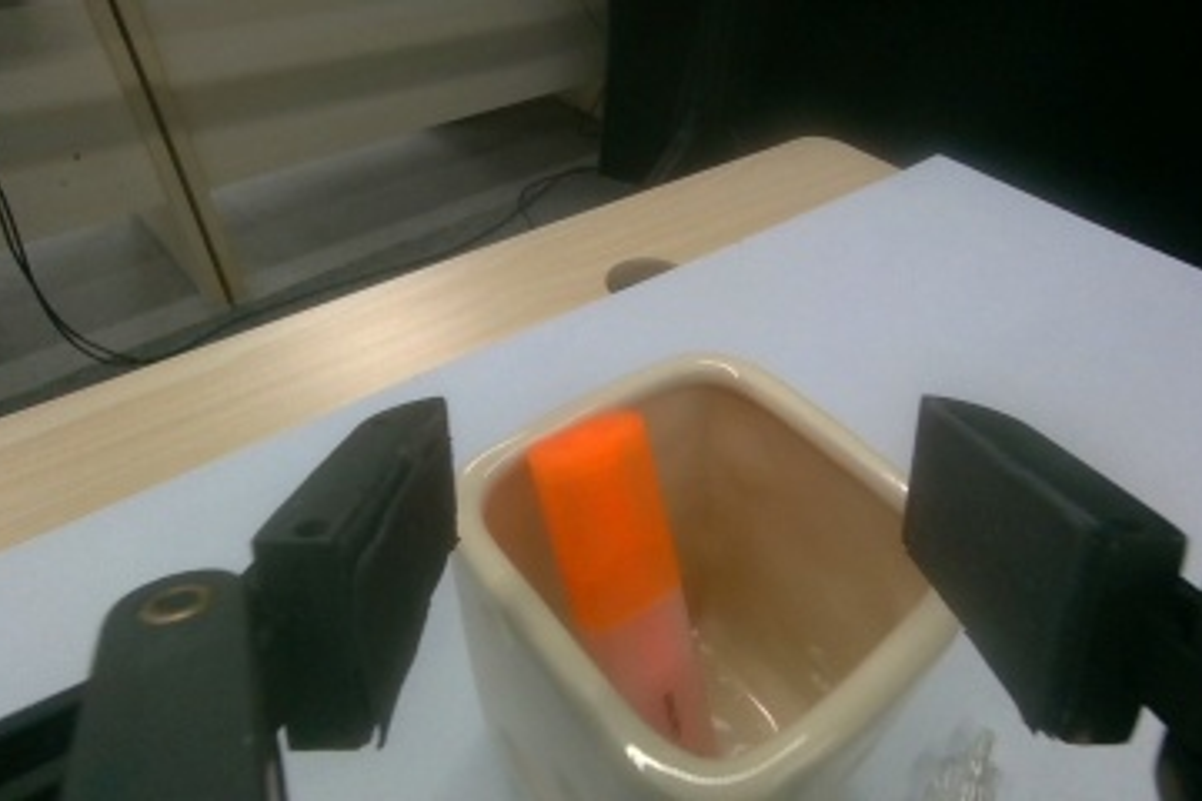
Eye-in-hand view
If this photo were flipped top to bottom, which half would the squat cream ceramic cup appear in, right or left? right
To help a person at the camera spot the squat cream ceramic cup, should I tell them it's left or right of the bright orange cap at (592, 462)? right
